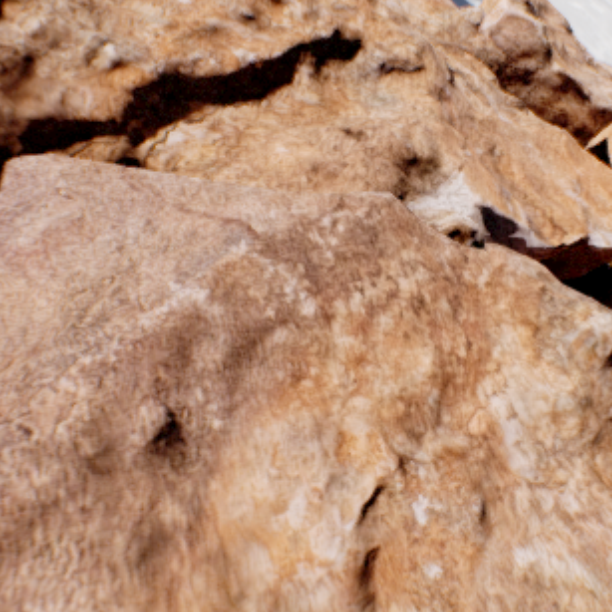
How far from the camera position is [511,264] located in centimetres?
2790

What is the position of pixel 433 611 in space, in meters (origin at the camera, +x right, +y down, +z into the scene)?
(3.51, 8.17, 16.99)

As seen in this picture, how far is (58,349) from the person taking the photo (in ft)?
57.7

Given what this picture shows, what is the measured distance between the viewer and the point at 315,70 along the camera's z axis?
34457 mm

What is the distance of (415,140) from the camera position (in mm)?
30096

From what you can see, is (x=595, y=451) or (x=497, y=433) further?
(x=595, y=451)

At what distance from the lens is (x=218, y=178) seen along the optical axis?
2753cm

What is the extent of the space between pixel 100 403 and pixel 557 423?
16582 mm

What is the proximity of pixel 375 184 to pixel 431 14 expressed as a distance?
1440 inches

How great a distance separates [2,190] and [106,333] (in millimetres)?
8260

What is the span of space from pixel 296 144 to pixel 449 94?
48.5 ft

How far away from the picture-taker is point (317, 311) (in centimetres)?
2089

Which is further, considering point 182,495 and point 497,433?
point 497,433

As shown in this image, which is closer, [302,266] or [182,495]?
[182,495]

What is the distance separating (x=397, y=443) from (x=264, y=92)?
774 inches

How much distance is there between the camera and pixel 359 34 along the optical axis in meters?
37.3

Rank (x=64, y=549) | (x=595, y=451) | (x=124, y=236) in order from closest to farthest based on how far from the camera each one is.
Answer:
1. (x=64, y=549)
2. (x=124, y=236)
3. (x=595, y=451)

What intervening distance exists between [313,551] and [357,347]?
6671 mm

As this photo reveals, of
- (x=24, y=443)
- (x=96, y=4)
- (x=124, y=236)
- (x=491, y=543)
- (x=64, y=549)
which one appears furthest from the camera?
(x=96, y=4)

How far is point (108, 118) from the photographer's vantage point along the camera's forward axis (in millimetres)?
26689

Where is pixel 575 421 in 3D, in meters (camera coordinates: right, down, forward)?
(10.75, 4.59, 24.03)

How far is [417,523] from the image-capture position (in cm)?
1870

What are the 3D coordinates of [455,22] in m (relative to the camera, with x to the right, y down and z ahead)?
(13.85, -26.02, 56.31)
